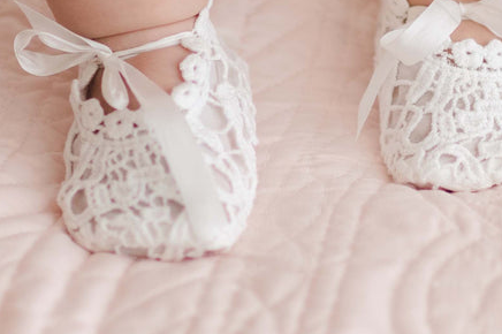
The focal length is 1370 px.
the white satin bow at column 149, row 101 camera depth: 0.373 metres
Distance (the white satin bow at column 149, row 101, the ribbon tail at column 182, row 157): 0.020 metres
